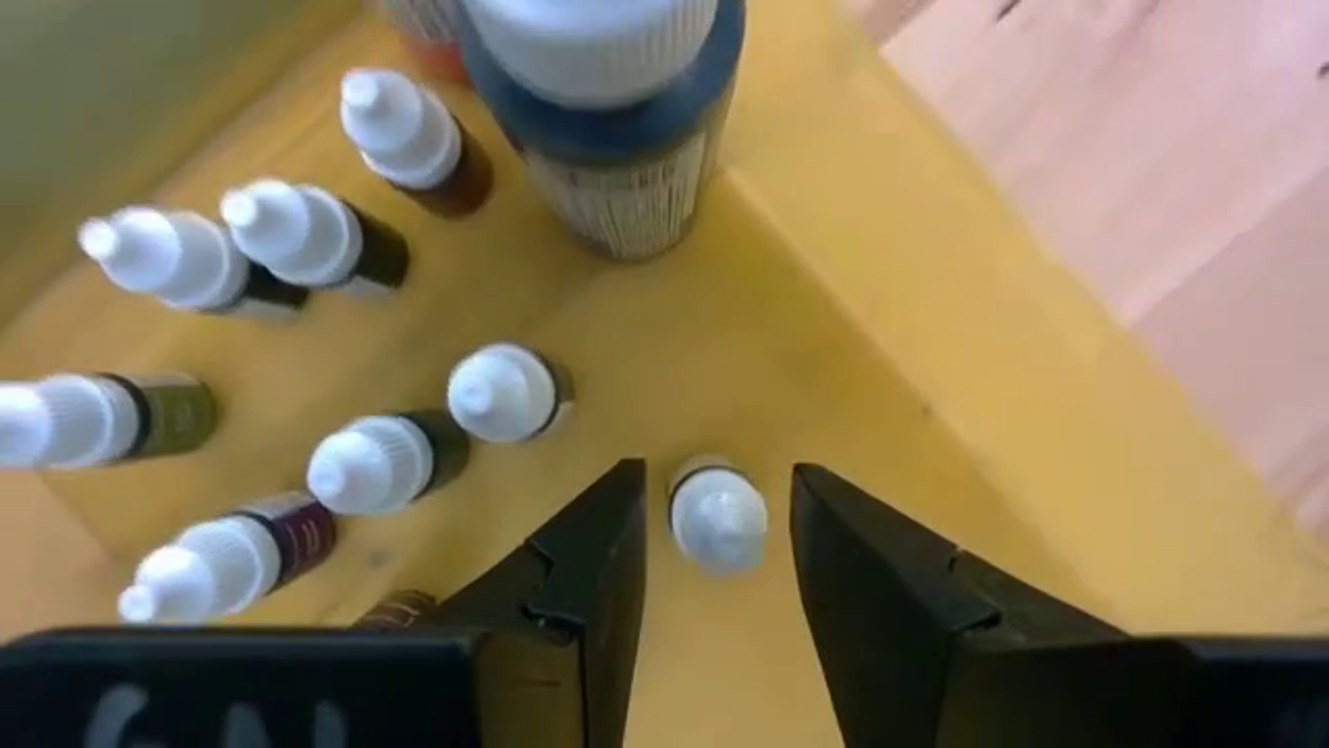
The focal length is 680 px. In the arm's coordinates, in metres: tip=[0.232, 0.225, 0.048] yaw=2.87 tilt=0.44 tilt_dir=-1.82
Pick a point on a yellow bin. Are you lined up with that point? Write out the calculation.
Yellow bin: pixel (977, 395)
Going straight down, the gripper lands at: (717, 481)
Gap right in the image ≈ 0.060 m
Gap up in the image ≈ 0.020 m
Image right, in the arm's axes = (cos(yaw), sin(yaw)) = (cos(2.87), sin(2.87)) = (-0.963, 0.268)
Image up, in the arm's axes = (-sin(yaw), cos(yaw)) = (-0.268, -0.963)
Move = gap right × image right + gap up × image up = 0.060 × (-0.963, 0.268) + 0.020 × (-0.268, -0.963) = (-0.063, -0.003) m
Goal = tip + move = (0.232, 0.225) + (-0.063, -0.003) = (0.169, 0.222) m
Length of the move = √((-0.063)² + (-0.003)²) = 0.063 m
Lined up (within 0.02 m)? 0.063 ≥ 0.02, so no
